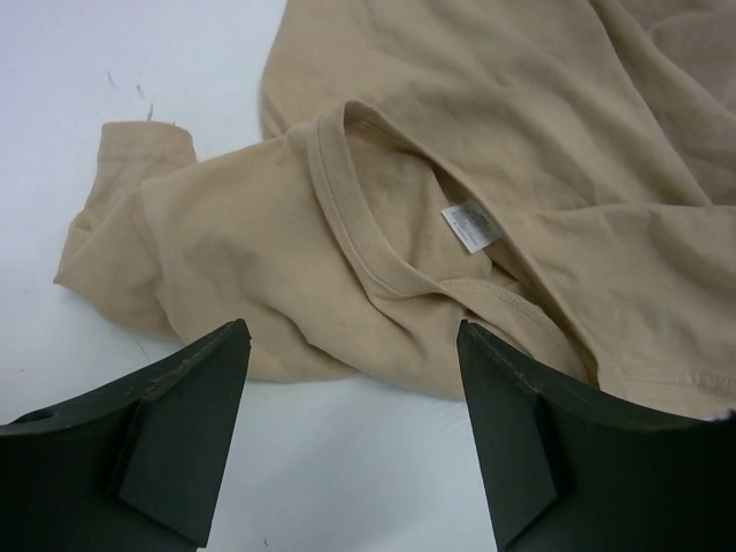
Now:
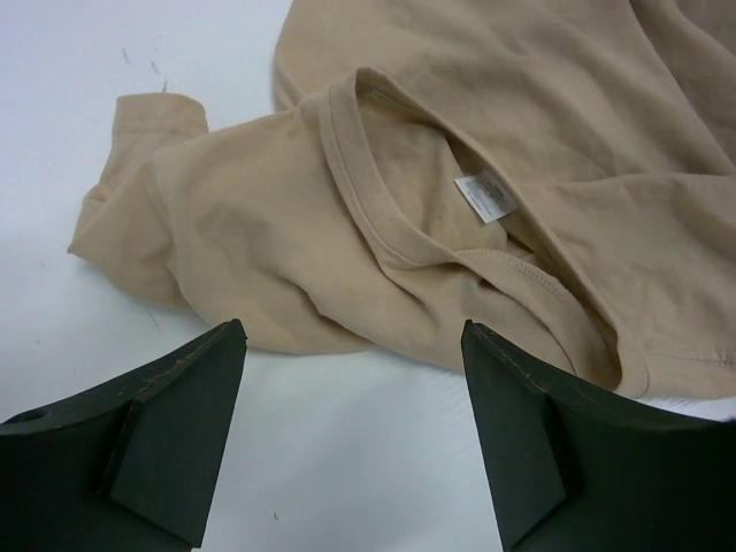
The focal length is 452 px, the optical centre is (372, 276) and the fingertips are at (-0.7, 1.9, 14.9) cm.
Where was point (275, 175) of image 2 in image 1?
[264, 205]
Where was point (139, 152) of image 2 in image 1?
[126, 180]
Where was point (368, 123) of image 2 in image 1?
[356, 153]
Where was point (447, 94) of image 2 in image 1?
[433, 123]
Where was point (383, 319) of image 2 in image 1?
[371, 349]
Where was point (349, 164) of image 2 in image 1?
[337, 195]
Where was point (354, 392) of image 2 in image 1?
[342, 418]
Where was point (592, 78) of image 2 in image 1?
[573, 110]
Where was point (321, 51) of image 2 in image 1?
[308, 77]
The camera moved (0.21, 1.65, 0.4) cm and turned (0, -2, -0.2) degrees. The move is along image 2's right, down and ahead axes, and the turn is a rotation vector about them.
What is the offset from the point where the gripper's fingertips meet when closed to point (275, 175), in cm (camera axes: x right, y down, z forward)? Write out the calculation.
Same point in image 1: (264, 205)
Lens distortion: small
With the camera's turn undone = (264, 205) rotated by (0, 2, 0.2) degrees = (281, 205)
Disparity in y = 205 - 175 = 30 px
Pixels from centre = 205 - 276 = -71 px
Depth = (focal length × move down - pixels from centre × move ahead) / disparity = (452 × 1.65 - (-71) × 0.4) / 30 = (745.8 - (-28.4)) / 30 = 774.2 / 30 = 25.8 cm
Right of the camera = (x - centre x) × depth / focal length = (275 - 372) × 25.8 / 452 = -5.5 cm
Down from the camera = (y - centre y) × depth / focal length = (175 - 276) × 25.8 / 452 = -5.8 cm
Offset = (right, down, depth) - fingertips = (-5.5, -5.8, 25.8) - (-0.7, 1.9, 14.9) = (-4.8, -7.7, 10.9) cm
Between the fingers? no
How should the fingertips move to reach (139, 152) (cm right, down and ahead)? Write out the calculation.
Same point in image 1: (126, 180)
Lens distortion: small
With the camera's turn undone = (126, 180) rotated by (0, 2, 0.2) degrees = (146, 181)
Disparity in y = 181 - 152 = 29 px
Pixels from centre = 181 - 276 = -95 px
Depth = (focal length × move down - pixels from centre × move ahead) / disparity = (452 × 1.65 - (-95) × 0.4) / 29 = (745.8 - (-38)) / 29 = 783.8 / 29 = 27.0 cm
Right of the camera = (x - centre x) × depth / focal length = (139 - 372) × 27.0 / 452 = -13.9 cm
Down from the camera = (y - centre y) × depth / focal length = (152 - 276) × 27.0 / 452 = -7.4 cm
Offset = (right, down, depth) - fingertips = (-13.9, -7.4, 27.0) - (-0.7, 1.9, 14.9) = (-13.2, -9.3, 12.1) cm
Between the fingers? no
